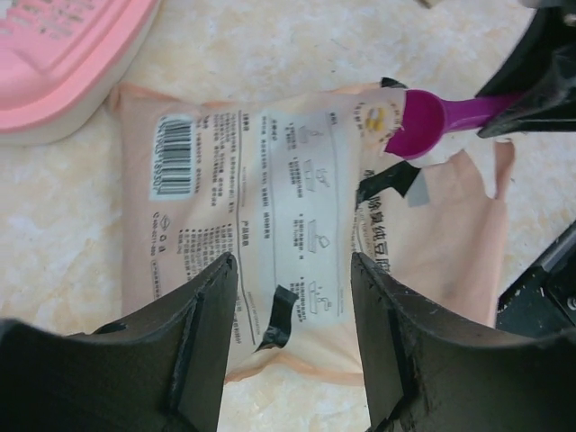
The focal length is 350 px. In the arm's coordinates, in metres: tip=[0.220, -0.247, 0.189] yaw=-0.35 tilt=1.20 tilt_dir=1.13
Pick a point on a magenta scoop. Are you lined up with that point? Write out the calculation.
Magenta scoop: at (430, 116)
Going straight down, the gripper lands at: (262, 289)
Error right in the image ≈ 0.135 m
Error up in the image ≈ 0.144 m
Image right, in the arm's axes = (cos(yaw), sin(yaw)) = (cos(-0.35), sin(-0.35)) = (0.939, -0.343)
Image up, in the arm's axes = (-sin(yaw), cos(yaw)) = (0.343, 0.939)
Move = error right × image right + error up × image up = 0.135 × (0.939, -0.343) + 0.144 × (0.343, 0.939) = (0.176, 0.089) m
Goal = tip + move = (0.220, -0.247) + (0.176, 0.089) = (0.396, -0.158) m
Length of the move = √(0.176² + 0.089²) = 0.197 m
Lined up (within 0.02 m)? 0.197 ≥ 0.02, so no
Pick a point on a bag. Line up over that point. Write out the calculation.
Bag: at (255, 180)
Going straight down, the gripper lands at: (262, 289)
Error right in the image ≈ -0.010 m
Error up in the image ≈ 0.076 m
Image right, in the arm's axes = (cos(yaw), sin(yaw)) = (cos(-0.35), sin(-0.35)) = (0.939, -0.343)
Image up, in the arm's axes = (-sin(yaw), cos(yaw)) = (0.343, 0.939)
Move = error right × image right + error up × image up = -0.010 × (0.939, -0.343) + 0.076 × (0.343, 0.939) = (0.017, 0.075) m
Goal = tip + move = (0.220, -0.247) + (0.017, 0.075) = (0.237, -0.172) m
Length of the move = √(0.017² + 0.075²) = 0.077 m
Lined up before moving (within 0.02 m)? 0.077 ≥ 0.02, so no
